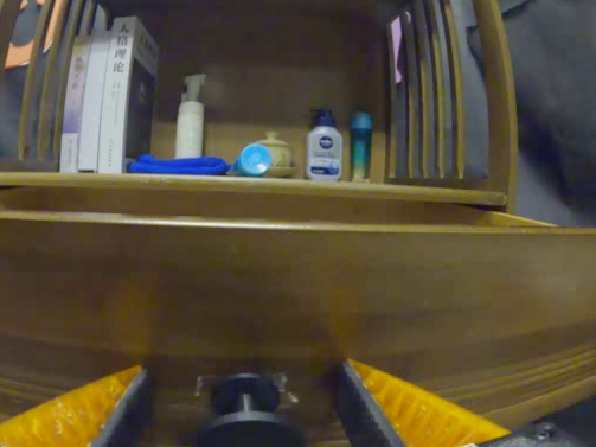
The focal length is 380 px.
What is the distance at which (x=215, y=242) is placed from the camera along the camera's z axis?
0.124m

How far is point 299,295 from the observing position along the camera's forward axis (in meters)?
0.134

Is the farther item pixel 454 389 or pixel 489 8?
pixel 489 8

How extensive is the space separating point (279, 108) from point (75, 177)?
0.434 meters

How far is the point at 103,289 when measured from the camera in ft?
0.397

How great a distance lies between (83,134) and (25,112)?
0.358 feet

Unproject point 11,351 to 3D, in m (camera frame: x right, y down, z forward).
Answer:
(-0.119, 0.064, 0.119)

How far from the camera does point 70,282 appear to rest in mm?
118

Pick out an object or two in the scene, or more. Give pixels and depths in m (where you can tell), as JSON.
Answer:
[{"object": "black knob", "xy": [248, 429]}, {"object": "table", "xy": [235, 182], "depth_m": 0.310}]

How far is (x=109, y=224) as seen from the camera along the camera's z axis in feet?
0.380

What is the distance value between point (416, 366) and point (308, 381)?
0.159ft

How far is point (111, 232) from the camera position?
0.117 m

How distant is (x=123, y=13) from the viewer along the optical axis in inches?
22.62

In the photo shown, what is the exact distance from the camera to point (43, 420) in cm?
7.9

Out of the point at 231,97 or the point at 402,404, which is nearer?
the point at 402,404

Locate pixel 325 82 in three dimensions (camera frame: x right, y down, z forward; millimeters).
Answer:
(56, -294, 654)

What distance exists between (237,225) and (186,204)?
0.710 ft

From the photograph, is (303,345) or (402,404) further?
(303,345)
